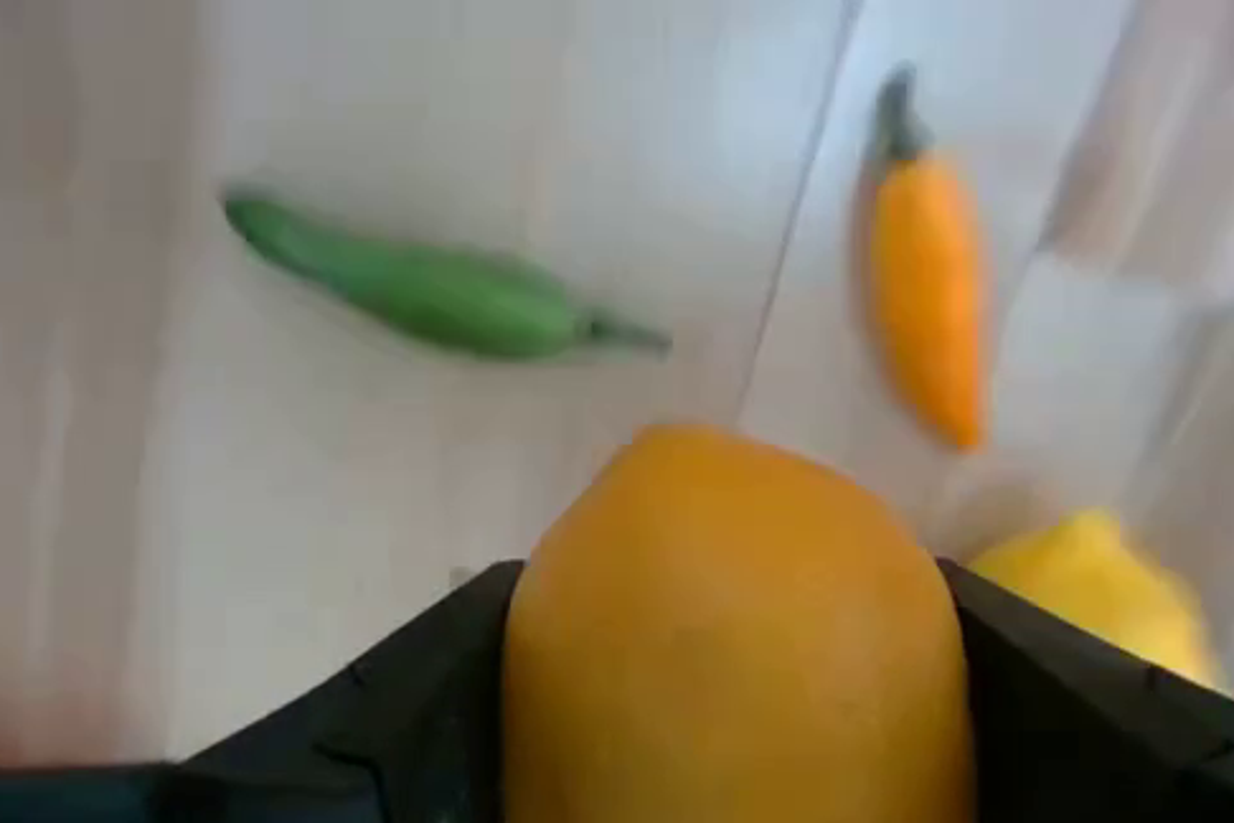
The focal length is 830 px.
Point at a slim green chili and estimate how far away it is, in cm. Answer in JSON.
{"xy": [425, 288], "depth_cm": 12.5}
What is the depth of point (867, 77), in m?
0.130
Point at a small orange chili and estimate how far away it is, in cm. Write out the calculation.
Position in the image: (928, 265)
Endpoints: (872, 259), (978, 259)
Apparent size = 978 - 872 = 106 px
Actual size ~ 1.7 cm
Distance from the camera = focal length * actual size / apparent size = 830 * 1.7 / 106 = 13.3 cm
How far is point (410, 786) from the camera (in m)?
0.068
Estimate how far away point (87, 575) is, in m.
0.141
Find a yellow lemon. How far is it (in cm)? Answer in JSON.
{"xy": [1090, 600], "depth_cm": 13.7}
